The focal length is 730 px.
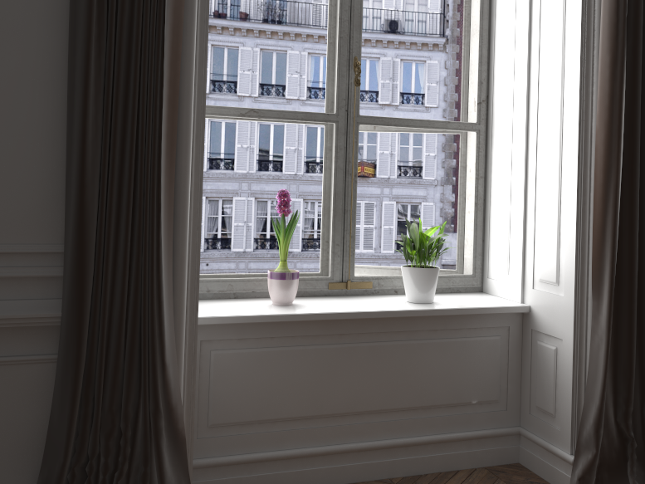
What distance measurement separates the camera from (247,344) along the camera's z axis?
2.88 meters

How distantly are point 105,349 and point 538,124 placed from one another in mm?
1981

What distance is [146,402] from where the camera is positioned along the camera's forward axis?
2276mm

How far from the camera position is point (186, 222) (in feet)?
7.76

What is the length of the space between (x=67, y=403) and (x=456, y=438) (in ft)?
5.42

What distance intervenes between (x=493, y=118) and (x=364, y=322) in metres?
1.19

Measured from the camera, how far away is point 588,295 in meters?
2.90

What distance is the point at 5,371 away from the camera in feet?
7.50

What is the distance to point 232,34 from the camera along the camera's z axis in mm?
5923

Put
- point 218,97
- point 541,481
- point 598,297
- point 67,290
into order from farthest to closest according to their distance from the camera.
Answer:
point 218,97
point 541,481
point 598,297
point 67,290

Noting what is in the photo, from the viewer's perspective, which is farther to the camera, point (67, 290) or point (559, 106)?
point (559, 106)

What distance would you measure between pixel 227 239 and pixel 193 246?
3674mm

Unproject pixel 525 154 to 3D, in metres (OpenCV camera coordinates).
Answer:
(0.90, -0.38, 3.19)

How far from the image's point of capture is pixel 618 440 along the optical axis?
2.84 meters

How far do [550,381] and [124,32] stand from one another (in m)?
2.14

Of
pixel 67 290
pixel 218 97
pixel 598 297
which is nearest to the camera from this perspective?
pixel 67 290

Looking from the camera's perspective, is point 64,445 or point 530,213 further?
point 530,213

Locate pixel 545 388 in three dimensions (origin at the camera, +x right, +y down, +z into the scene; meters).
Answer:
(0.93, 0.61, 3.11)

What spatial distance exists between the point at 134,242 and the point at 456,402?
5.26 ft

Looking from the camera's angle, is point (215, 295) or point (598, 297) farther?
point (215, 295)

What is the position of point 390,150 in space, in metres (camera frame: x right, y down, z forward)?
(0.59, -0.79, 6.30)

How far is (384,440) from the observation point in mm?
3092

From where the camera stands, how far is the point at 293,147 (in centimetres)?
614
